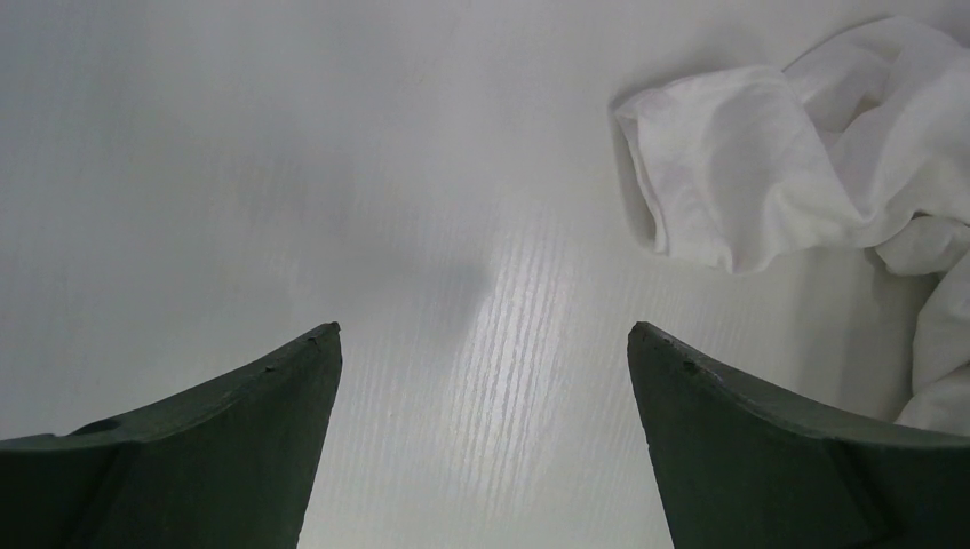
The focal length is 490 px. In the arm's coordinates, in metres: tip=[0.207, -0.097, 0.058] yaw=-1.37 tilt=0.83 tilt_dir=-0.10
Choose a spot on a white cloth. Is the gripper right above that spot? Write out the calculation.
White cloth: pixel (796, 159)
Going straight down, the gripper lands at: (445, 311)
Offset right in the picture: about 0.144 m
Offset up in the picture: about 0.061 m
Picture right, in the arm's axes = (cos(yaw), sin(yaw)) = (cos(-1.37), sin(-1.37)) = (0.199, -0.980)
Picture up, in the arm's axes = (-sin(yaw), cos(yaw)) = (0.980, 0.199)
Move = offset right * picture right + offset up * picture up = 0.144 * (0.199, -0.980) + 0.061 * (0.980, 0.199) = (0.088, -0.129) m
New position = tip + move = (0.207, -0.097) + (0.088, -0.129) = (0.295, -0.226) m
Distance to move = sqrt(0.088^2 + (-0.129)^2) = 0.156 m
Lined up (within 0.02 m)? 0.156 >= 0.02, so no
